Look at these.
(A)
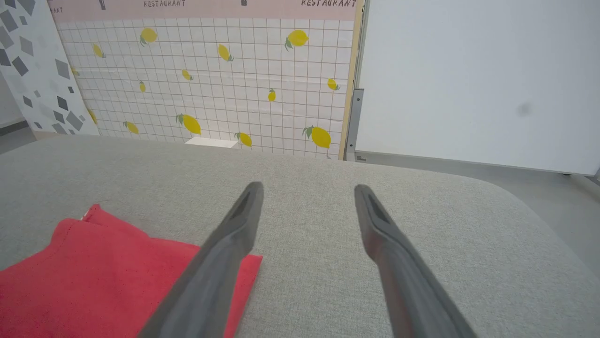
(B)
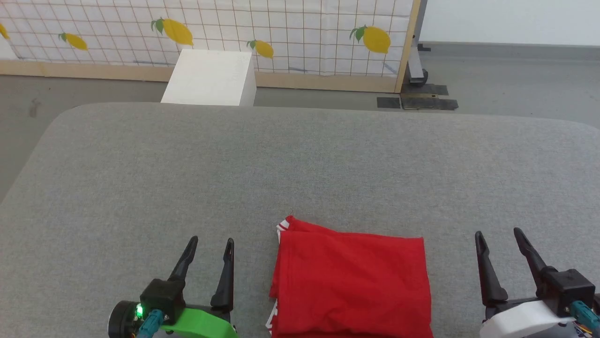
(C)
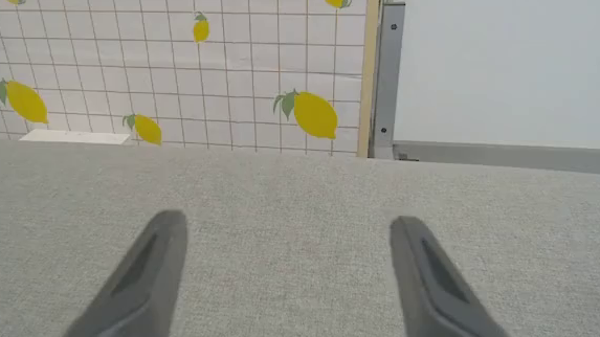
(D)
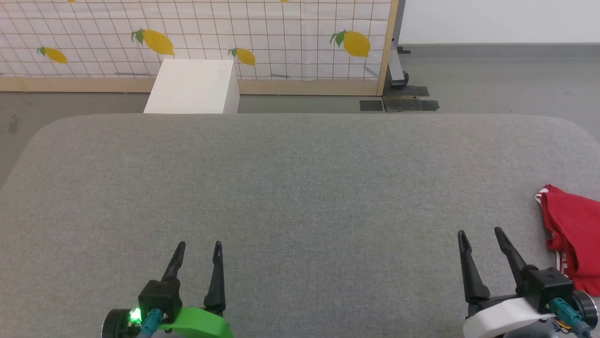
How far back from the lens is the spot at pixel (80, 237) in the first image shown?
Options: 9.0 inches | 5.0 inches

9.0 inches

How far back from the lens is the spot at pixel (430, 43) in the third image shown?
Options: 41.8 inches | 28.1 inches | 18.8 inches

41.8 inches

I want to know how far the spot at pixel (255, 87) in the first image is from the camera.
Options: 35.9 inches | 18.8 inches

35.9 inches

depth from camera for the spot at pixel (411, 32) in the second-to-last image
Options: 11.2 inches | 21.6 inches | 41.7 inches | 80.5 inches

41.7 inches

